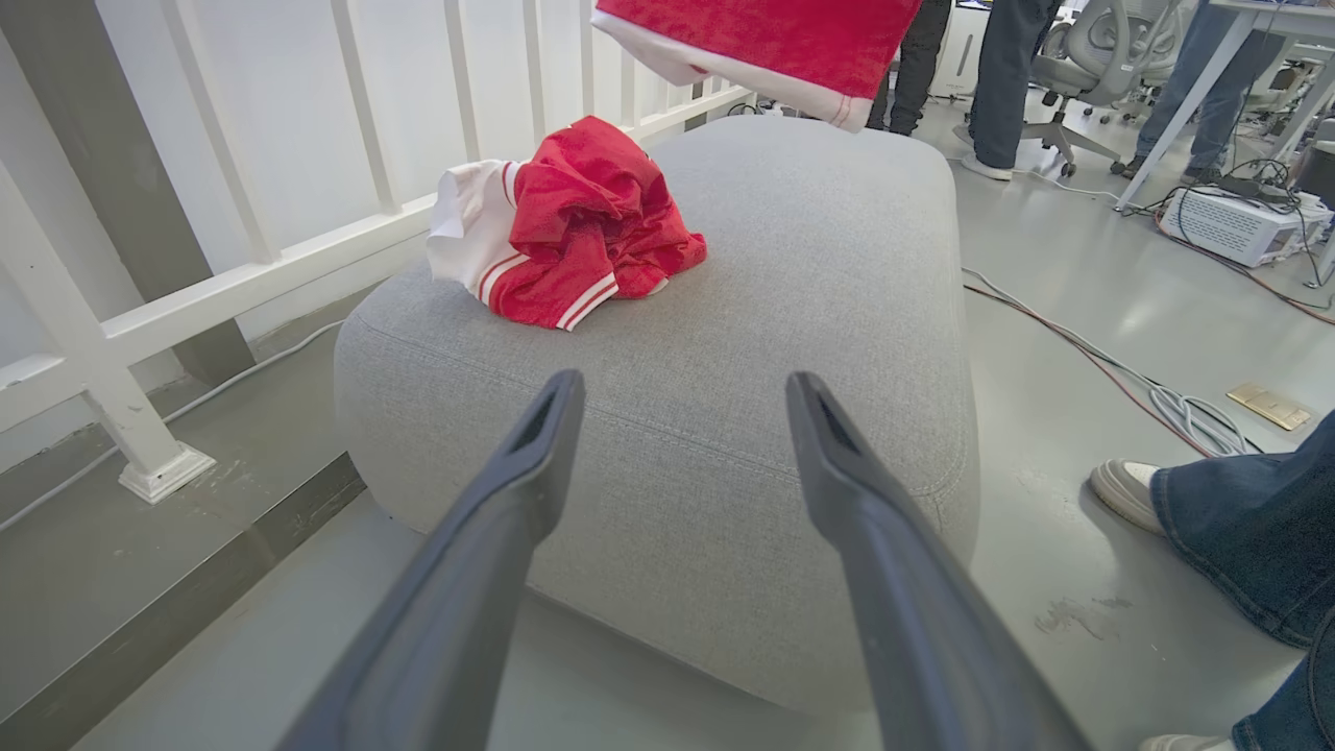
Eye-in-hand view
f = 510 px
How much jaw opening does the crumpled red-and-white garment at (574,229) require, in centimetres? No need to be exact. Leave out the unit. 11
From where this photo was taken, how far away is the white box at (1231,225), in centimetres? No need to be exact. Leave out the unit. 160
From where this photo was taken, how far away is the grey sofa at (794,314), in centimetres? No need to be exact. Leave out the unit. 41
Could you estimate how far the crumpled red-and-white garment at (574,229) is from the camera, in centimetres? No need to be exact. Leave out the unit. 38
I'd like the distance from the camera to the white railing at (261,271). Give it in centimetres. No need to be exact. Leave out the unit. 61
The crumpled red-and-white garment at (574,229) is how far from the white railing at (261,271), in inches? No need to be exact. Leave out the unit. 19
